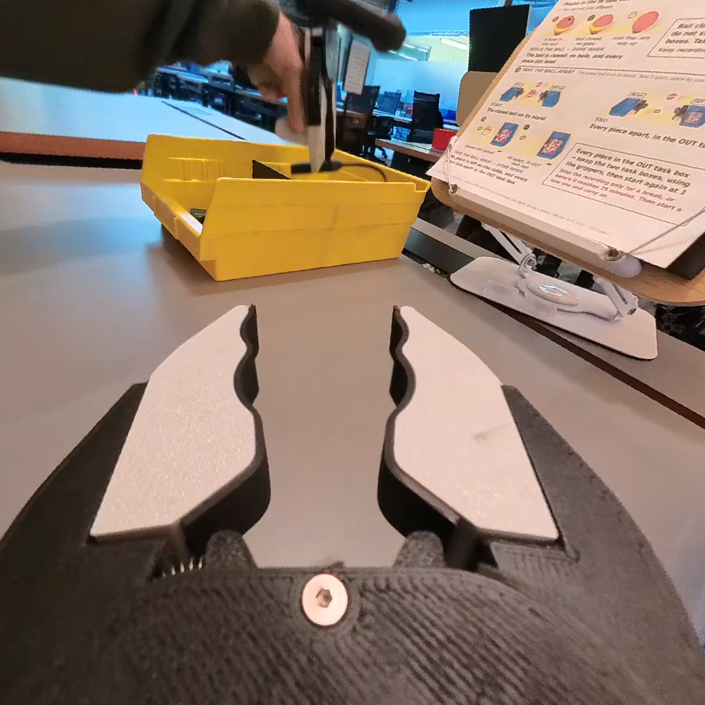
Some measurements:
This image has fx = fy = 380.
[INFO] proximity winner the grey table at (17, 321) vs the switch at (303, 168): The grey table
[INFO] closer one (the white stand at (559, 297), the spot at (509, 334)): The spot at (509, 334)
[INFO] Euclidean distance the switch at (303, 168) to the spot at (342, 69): 267.3 centimetres
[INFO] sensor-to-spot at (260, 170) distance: 49.9 centimetres
